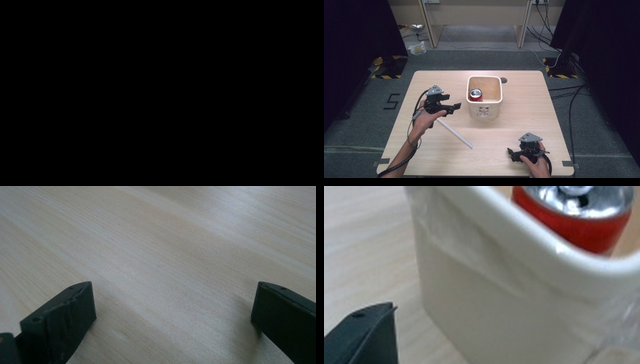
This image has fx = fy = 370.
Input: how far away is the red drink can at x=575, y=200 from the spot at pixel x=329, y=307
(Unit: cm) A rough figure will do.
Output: About 22 cm.
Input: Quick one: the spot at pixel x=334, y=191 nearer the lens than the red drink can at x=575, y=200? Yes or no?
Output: No.
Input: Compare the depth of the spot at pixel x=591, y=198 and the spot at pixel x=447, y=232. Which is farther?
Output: The spot at pixel x=447, y=232.
